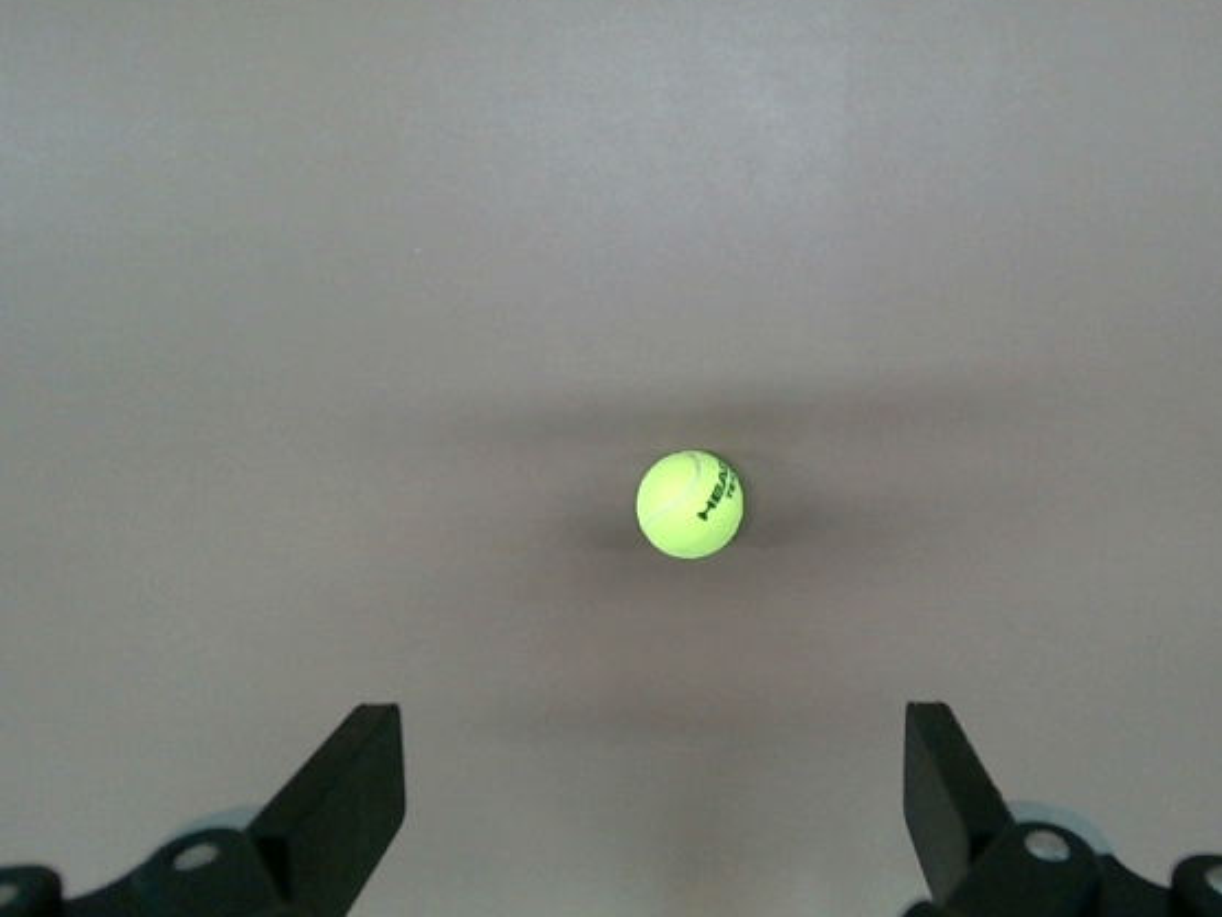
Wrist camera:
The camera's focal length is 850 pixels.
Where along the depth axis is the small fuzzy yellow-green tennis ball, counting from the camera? The small fuzzy yellow-green tennis ball sits about 19.0 in away.
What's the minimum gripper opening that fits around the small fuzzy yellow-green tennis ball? Roughly 2.3 in.
